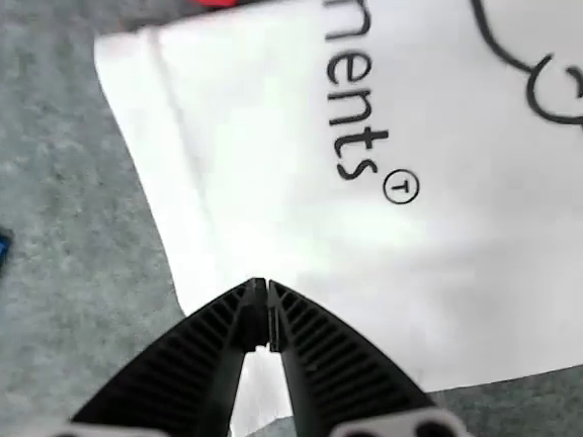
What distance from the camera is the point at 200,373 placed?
9.2 centimetres

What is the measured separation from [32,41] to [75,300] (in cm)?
9.2

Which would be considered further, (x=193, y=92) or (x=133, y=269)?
(x=133, y=269)

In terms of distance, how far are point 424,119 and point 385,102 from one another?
0.014 meters

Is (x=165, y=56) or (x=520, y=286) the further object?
(x=520, y=286)

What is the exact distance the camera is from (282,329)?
0.108 meters

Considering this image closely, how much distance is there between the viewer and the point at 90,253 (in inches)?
6.53

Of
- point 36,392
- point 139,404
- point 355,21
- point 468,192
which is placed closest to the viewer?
point 139,404

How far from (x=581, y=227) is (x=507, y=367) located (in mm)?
64

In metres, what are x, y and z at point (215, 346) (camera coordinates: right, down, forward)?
(-0.017, 0.028, 0.100)

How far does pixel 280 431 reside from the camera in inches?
7.87

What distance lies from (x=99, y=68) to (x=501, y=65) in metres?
0.122

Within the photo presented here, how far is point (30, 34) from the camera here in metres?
0.136

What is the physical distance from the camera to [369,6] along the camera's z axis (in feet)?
0.440

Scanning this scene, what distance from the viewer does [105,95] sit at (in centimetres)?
14.3

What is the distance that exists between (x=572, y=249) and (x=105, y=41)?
0.171m

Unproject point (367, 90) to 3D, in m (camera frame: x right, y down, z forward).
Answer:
(0.024, -0.040, 0.144)

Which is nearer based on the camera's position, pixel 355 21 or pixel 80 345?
pixel 355 21

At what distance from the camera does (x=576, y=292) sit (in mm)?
173

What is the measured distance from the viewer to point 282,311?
0.111 m

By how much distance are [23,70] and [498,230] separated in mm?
165

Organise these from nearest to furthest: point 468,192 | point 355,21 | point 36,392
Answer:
point 355,21, point 468,192, point 36,392

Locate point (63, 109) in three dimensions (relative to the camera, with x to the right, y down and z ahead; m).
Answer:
(-0.072, -0.034, 0.145)
